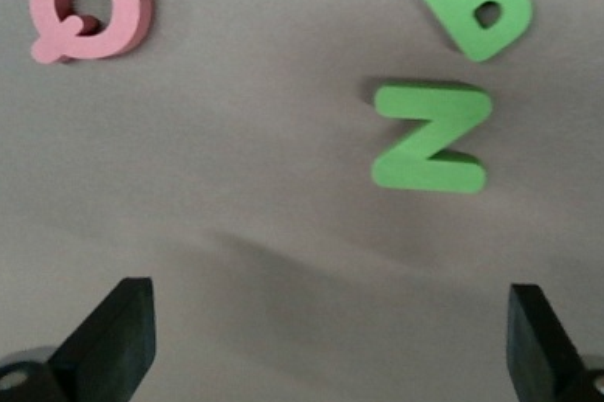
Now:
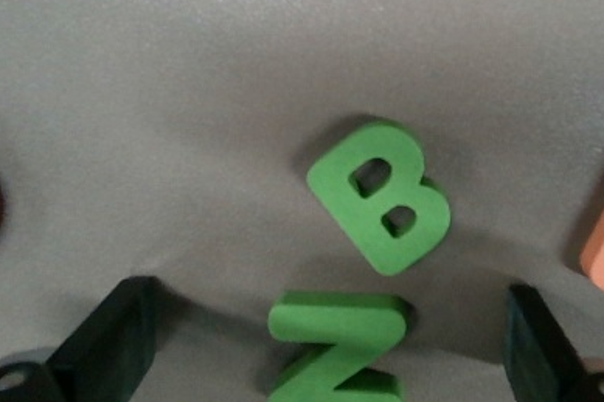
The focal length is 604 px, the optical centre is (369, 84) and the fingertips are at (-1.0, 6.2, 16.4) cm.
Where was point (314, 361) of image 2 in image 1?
[412, 135]
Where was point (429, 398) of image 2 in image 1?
[506, 174]
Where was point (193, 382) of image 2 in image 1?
[311, 154]
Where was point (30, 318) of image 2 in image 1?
[177, 105]
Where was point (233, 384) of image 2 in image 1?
[343, 157]
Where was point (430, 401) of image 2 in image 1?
[507, 177]
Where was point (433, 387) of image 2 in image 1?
[510, 165]
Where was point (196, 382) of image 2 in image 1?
[313, 154]
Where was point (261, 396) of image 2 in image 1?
[367, 164]
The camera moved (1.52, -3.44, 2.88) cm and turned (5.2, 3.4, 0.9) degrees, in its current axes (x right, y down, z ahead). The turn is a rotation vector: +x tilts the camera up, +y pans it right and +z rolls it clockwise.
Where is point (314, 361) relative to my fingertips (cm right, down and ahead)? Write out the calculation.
In image 1: (412, 135)
Lens distortion: small
With the camera's turn undone = (412, 135) rotated by (-5.2, -3.4, -0.9) degrees = (378, 190)
Shift in y = 190 - 361 = -171 px
Pixels from centre = 190 - 84 = 106 px
Depth = (focal length × move down - pixels from centre × move ahead) / shift = (604 × (-3.44) - 106 × 2.88) / (-171) = (-2077.76 - 305.28) / (-171) = -2383.04 / (-171) = 13.9 cm
Right of the camera = (x - centre x) × depth / focal length = (314 - 369) × 13.9 / 604 = -1.3 cm
Down from the camera = (y - centre y) × depth / focal length = (361 - 84) × 13.9 / 604 = 6.4 cm
Offset = (right, down, depth) - fingertips = (-1.3, 6.4, 13.9) - (-1.0, 6.2, 16.4) = (-0.3, 0.2, -2.5) cm
Between the fingers? maybe
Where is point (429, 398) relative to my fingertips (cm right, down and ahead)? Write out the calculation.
In image 1: (506, 174)
Lens distortion: small
With the camera's turn undone = (506, 174) rotated by (-5.2, -3.4, -0.9) degrees = (473, 228)
Shift in y = 228 - 398 = -170 px
Pixels from centre = 228 - 84 = 144 px
Depth = (focal length × move down - pixels from centre × move ahead) / shift = (604 × (-3.44) - 144 × 2.88) / (-170) = (-2077.76 - 414.72) / (-170) = -2492.48 / (-170) = 14.7 cm
Right of the camera = (x - centre x) × depth / focal length = (429 - 369) × 14.7 / 604 = 1.5 cm
Down from the camera = (y - centre y) × depth / focal length = (398 - 84) × 14.7 / 604 = 7.6 cm
Offset = (right, down, depth) - fingertips = (1.5, 7.6, 14.7) - (-1.0, 6.2, 16.4) = (2.5, 1.4, -1.7) cm
Between the fingers? maybe
